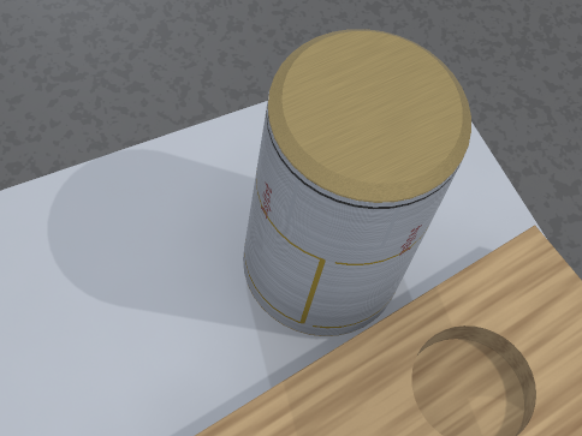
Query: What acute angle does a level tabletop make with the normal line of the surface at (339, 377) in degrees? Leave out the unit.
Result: 90
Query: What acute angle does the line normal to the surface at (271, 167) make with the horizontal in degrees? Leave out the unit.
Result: 0
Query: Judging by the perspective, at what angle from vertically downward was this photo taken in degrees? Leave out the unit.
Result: 29
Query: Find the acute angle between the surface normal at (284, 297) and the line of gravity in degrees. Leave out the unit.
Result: 90
